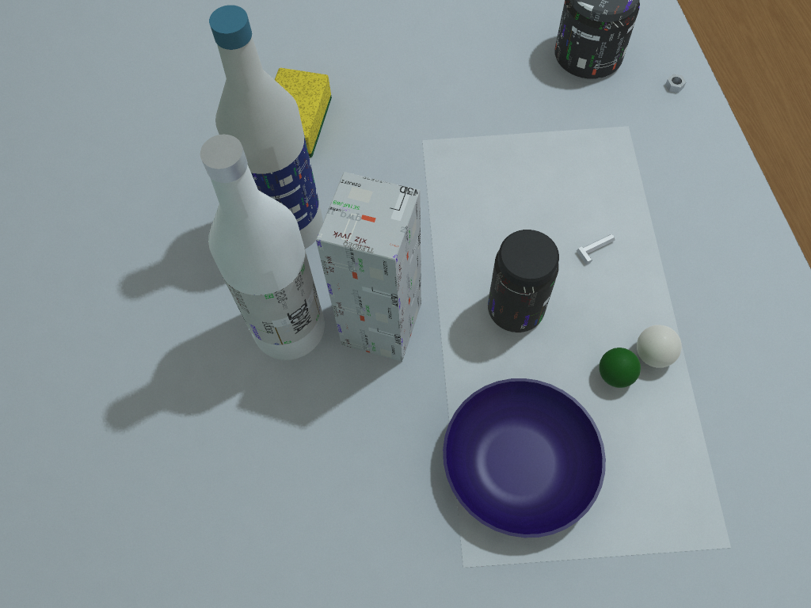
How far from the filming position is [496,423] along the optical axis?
0.759 metres

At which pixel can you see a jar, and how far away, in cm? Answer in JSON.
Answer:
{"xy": [523, 280], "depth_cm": 70.4}

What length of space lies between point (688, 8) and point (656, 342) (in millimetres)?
1663

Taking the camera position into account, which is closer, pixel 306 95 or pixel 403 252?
pixel 403 252

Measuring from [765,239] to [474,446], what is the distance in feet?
1.317

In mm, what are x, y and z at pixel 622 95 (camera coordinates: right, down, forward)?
(264, -254, 941)

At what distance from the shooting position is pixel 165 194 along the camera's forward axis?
893mm

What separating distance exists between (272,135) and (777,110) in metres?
1.667

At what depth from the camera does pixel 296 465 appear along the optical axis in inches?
29.57

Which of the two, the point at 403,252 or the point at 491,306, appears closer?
the point at 403,252

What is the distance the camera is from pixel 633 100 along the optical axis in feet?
3.075

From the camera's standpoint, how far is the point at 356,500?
0.735 m

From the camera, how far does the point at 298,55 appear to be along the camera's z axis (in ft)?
3.219

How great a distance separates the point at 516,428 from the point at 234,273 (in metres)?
0.315

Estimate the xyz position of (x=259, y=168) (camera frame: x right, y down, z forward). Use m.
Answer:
(-0.134, -0.125, 0.712)

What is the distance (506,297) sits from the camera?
74.1 centimetres

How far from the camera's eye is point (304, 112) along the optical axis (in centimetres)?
89.0

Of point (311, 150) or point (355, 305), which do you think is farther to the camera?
point (311, 150)

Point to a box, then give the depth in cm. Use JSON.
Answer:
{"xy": [373, 263], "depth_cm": 61.8}
